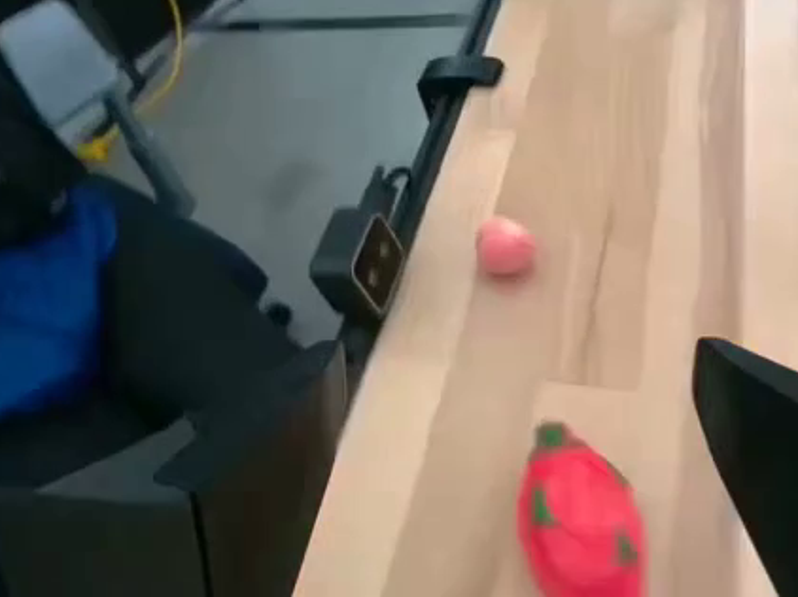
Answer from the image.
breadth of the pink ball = 3.2 centimetres
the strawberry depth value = 21.9 centimetres
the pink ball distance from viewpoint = 32.7 centimetres
